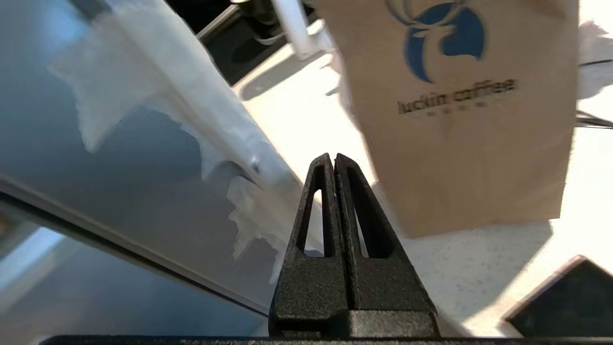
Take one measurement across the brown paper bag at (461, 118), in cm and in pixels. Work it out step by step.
True size ≈ 14.0 cm
Edges: (356, 118), (573, 118)
Size in pixels = 573 - 356 = 217 px
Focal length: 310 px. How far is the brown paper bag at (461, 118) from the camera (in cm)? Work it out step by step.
Distance from the camera = focal length * true size / size in pixels = 310 * 14.0 / 217 = 20.0 cm
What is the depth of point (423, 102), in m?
0.20
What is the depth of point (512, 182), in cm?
23.1
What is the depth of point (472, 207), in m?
0.25
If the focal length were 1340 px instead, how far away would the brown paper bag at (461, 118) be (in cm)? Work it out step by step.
Distance from the camera = focal length * true size / size in pixels = 1340 * 14.0 / 217 = 86.5 cm
